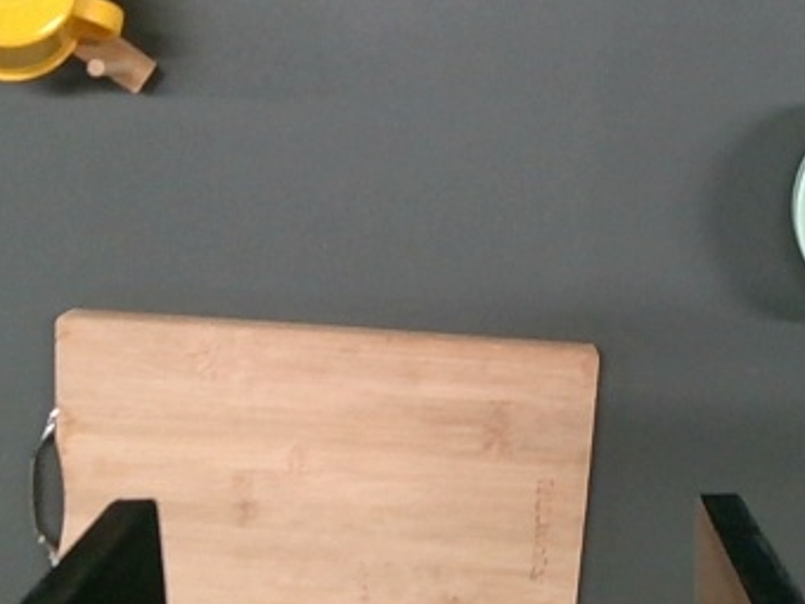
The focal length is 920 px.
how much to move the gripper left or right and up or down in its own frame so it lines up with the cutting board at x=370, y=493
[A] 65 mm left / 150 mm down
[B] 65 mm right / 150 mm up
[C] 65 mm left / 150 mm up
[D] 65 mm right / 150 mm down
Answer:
[A] 65 mm left / 150 mm down
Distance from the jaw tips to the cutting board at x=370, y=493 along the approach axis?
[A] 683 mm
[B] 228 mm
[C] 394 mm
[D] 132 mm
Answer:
[C] 394 mm
